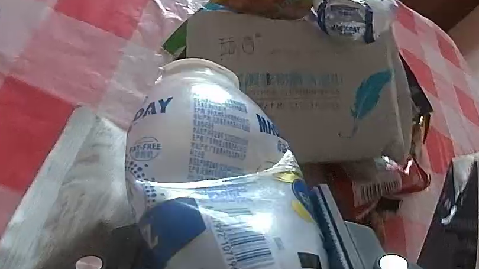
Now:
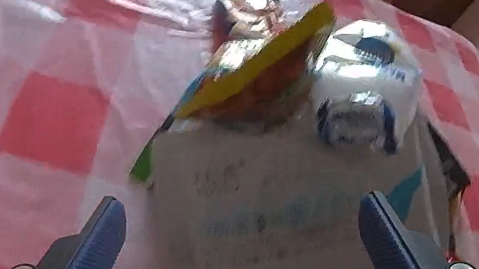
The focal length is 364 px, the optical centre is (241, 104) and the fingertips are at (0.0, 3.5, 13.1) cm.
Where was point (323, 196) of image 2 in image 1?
[316, 70]
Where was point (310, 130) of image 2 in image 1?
[311, 24]
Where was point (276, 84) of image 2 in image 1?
out of view
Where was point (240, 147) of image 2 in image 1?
[257, 25]
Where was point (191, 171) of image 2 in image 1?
[218, 36]
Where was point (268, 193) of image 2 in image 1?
[274, 60]
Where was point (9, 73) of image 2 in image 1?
out of view
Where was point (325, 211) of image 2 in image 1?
[317, 80]
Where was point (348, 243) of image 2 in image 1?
[333, 107]
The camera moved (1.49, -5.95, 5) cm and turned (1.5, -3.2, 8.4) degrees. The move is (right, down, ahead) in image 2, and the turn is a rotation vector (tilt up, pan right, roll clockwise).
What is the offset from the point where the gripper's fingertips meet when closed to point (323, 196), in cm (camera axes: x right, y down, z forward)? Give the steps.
Match in image 1: (316, 70)
Lens distortion: small
Without the rotation = (316, 70) rotated by (-1.5, 3.2, -8.4) degrees = (332, 67)
Disparity in y = 67 - 196 = -129 px
Pixels from centre = 67 - 104 = -37 px
Depth = (focal length * move down - pixels from centre * move ahead) / disparity = (364 * (-5.95) - (-37) * 5) / (-129) = (-2165.8 - (-185)) / (-129) = -1980.8 / (-129) = 15.4 cm
Right of the camera: about 3.6 cm
Down from the camera: about 4.0 cm
Offset = (right, down, depth) - fingertips = (3.6, 4.0, 15.4) - (0.0, 3.5, 13.1) = (3.6, 0.5, 2.3) cm
Between the fingers? no
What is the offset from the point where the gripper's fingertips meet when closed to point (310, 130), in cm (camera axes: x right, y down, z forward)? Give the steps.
Match in image 1: (311, 24)
Lens distortion: small
Without the rotation = (311, 24) rotated by (-1.5, 3.2, -8.4) degrees = (320, 22)
Disparity in y = 22 - 130 = -108 px
Pixels from centre = 22 - 104 = -82 px
Depth = (focal length * move down - pixels from centre * move ahead) / disparity = (364 * (-5.95) - (-82) * 5) / (-108) = (-2165.8 - (-410)) / (-108) = -1755.8 / (-108) = 16.3 cm
Right of the camera = (x - centre x) * depth / focal length = (310 - 241) * 16.3 / 364 = 3.1 cm
Down from the camera = (y - centre y) * depth / focal length = (130 - 104) * 16.3 / 364 = 1.2 cm
Offset = (right, down, depth) - fingertips = (3.1, 1.2, 16.3) - (0.0, 3.5, 13.1) = (3.1, -2.3, 3.2) cm
Between the fingers? no
